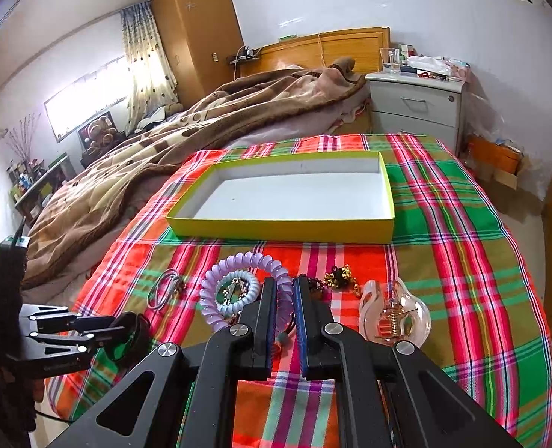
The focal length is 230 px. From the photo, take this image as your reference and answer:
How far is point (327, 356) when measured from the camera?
2.60 inches

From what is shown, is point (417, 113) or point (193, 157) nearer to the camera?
point (193, 157)

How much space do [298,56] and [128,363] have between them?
1.802 m

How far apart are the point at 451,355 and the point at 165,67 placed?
2.929 m

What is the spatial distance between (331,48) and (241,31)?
1.119 m

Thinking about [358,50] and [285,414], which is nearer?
[285,414]

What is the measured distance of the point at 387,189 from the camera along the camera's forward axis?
23.5cm

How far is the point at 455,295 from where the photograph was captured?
5.92 inches

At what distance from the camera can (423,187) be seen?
0.869 feet

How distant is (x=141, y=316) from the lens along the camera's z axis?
20.0 centimetres

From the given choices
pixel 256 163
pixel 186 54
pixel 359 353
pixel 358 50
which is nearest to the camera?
pixel 359 353

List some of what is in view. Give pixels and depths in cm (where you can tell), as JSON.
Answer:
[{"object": "yellow box", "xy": [285, 230], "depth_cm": 24.1}, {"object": "lilac spiral coil bracelet", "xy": [243, 275]}, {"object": "brown blanket", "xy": [172, 132]}]

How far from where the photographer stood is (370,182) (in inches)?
11.76

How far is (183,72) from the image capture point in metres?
1.816

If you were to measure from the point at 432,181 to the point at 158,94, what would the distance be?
9.155ft

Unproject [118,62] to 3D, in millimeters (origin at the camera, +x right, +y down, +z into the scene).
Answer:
(-1752, -1787, 1621)

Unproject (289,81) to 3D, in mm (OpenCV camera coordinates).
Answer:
(69, -770, 1080)

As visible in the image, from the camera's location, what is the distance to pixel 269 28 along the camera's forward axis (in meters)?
1.434
